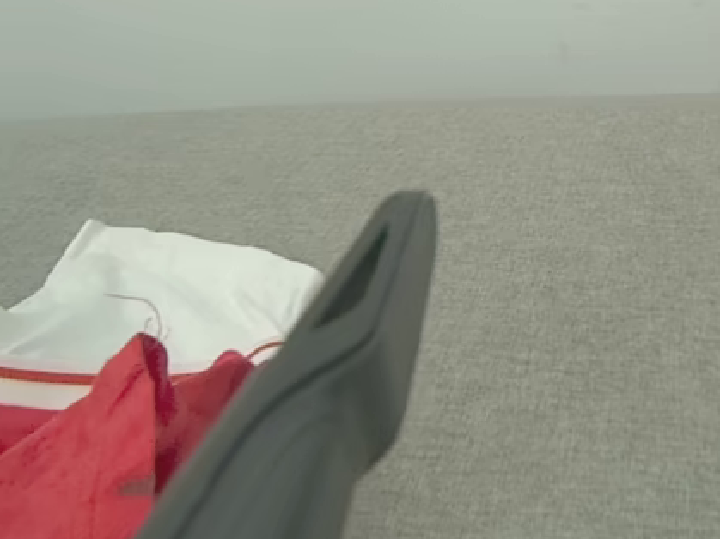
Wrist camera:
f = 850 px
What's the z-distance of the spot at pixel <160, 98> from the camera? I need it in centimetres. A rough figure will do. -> 81 centimetres
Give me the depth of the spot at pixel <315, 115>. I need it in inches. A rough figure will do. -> 20 inches
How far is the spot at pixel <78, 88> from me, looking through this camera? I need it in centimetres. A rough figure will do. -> 84 centimetres
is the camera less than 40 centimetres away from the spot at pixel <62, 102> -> Nope
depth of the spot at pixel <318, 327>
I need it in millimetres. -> 91 millimetres
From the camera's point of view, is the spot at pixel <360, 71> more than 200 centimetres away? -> Nope
